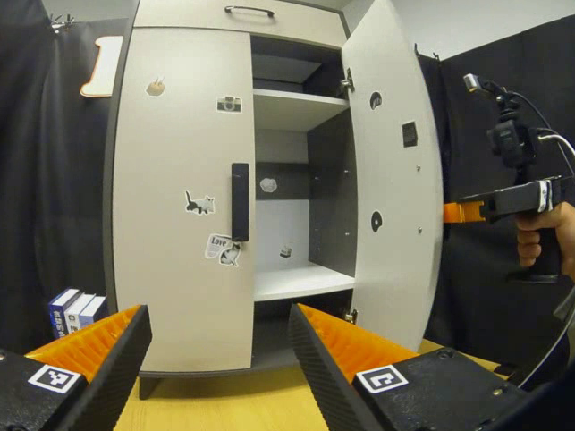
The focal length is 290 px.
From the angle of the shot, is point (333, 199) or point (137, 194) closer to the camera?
point (137, 194)

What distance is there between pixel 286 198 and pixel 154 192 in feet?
1.553

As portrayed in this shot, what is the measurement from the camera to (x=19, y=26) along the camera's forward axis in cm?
34.1

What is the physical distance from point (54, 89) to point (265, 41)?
0.766m

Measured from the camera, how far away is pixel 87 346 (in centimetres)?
8.8

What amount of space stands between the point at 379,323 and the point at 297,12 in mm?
806

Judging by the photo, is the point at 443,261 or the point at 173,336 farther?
the point at 443,261

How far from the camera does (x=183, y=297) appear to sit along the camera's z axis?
46.7 centimetres

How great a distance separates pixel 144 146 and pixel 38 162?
622mm

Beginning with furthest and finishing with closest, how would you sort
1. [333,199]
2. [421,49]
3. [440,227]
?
1. [421,49]
2. [333,199]
3. [440,227]

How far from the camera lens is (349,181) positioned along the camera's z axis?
0.652 m

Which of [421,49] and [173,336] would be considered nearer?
[173,336]

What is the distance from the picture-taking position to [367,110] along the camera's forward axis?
0.532 m

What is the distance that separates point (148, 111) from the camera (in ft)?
1.364

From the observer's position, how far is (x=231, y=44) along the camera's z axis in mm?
473

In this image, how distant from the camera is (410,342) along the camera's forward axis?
419mm

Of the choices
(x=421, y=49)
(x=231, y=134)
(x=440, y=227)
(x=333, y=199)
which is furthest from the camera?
(x=421, y=49)

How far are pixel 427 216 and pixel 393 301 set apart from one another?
0.619 ft

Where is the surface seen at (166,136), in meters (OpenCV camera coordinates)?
(-0.200, -0.151, 0.432)

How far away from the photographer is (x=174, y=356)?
0.471 metres

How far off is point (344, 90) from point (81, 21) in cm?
107.4

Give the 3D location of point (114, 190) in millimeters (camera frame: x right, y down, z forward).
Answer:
(-280, -40, 402)

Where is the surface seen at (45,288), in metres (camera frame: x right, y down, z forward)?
(-0.787, 0.322, 0.684)
